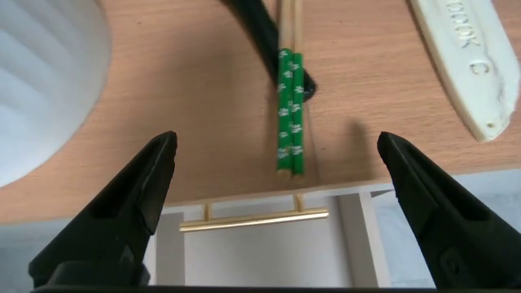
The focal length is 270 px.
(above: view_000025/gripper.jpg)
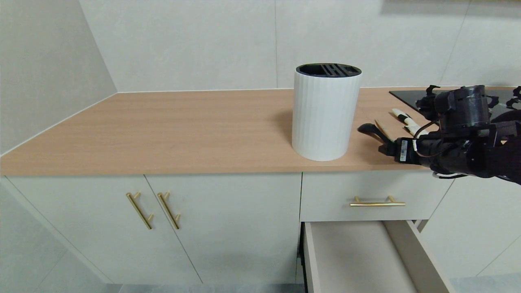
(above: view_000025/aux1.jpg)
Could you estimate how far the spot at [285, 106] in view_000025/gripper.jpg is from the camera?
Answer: 0.149m
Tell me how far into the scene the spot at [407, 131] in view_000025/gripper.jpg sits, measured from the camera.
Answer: 0.151m
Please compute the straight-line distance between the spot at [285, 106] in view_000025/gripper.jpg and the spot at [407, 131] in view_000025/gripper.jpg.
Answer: 0.071m
